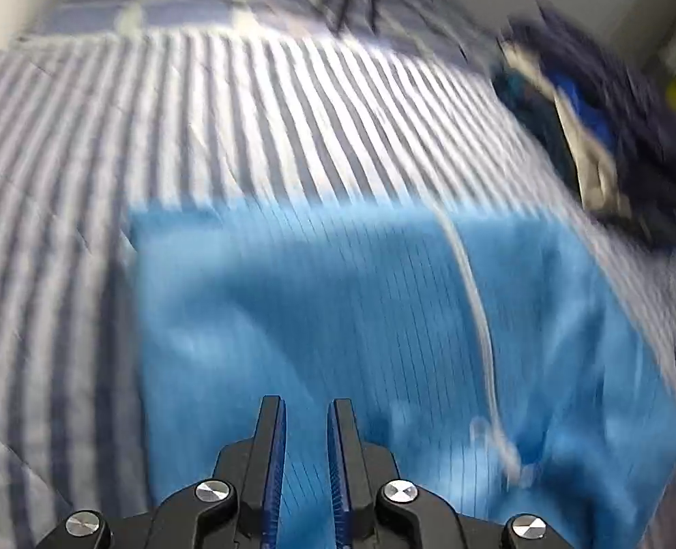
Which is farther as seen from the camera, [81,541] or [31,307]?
[31,307]

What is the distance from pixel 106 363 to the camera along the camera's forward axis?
0.17 metres

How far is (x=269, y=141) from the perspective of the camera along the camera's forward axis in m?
0.30

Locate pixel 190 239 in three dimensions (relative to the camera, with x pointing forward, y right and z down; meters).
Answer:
(0.187, -0.068, -0.017)

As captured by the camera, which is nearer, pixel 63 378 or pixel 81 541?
pixel 81 541

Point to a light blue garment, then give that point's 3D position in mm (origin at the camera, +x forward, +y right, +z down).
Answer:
[371,337], at (187, 15, 28)

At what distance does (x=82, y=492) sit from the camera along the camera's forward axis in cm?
12.9

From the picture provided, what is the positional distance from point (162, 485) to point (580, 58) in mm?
536

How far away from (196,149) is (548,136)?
1.359 ft

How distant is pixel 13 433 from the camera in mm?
130

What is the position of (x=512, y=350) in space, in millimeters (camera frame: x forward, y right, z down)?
(205, 92, 38)

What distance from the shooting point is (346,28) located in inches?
21.88

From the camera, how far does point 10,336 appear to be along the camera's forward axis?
153mm

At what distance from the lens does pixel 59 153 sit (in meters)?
0.23

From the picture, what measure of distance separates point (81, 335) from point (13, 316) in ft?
0.13

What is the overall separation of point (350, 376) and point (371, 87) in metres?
0.34

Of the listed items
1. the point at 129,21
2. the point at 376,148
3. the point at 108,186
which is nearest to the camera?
the point at 108,186

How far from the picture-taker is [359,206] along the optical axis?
0.710ft

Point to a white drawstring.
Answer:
[473, 295]
